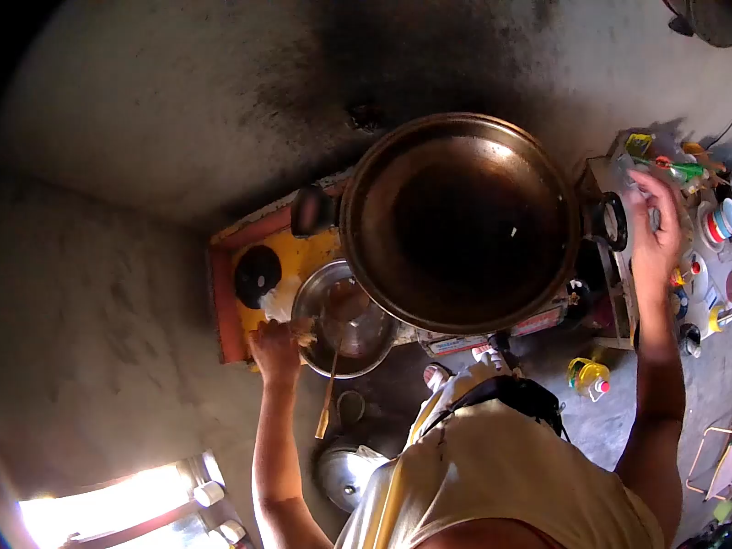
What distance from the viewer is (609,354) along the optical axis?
42.08 inches

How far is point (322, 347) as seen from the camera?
2.176 ft

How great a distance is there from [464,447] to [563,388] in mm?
1318

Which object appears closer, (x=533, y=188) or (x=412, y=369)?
(x=533, y=188)

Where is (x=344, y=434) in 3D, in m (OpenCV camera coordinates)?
(-0.130, 0.856, 1.339)

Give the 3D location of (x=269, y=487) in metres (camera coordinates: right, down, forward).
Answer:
(-0.154, 0.317, 0.315)

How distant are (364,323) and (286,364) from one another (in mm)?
284

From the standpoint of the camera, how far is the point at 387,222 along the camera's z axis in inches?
18.28

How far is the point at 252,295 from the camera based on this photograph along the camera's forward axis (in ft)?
2.51

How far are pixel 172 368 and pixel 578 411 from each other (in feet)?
5.76

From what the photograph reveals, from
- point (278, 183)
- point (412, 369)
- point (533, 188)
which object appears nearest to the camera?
point (533, 188)

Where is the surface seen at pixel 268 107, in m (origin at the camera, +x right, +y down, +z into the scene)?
(-0.197, -0.326, 0.457)

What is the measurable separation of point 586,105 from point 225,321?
1171 mm

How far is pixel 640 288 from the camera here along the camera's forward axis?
19.2 centimetres

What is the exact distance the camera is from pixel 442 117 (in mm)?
408

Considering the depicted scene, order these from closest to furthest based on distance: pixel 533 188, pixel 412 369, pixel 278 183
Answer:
pixel 533 188 < pixel 278 183 < pixel 412 369

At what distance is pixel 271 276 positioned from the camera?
0.74m

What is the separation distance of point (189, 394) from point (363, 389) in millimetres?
941

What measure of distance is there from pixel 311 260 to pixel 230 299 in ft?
0.89

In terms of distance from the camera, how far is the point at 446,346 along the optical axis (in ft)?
1.68

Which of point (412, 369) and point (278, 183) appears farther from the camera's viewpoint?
point (412, 369)

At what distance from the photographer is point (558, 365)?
1.14 metres
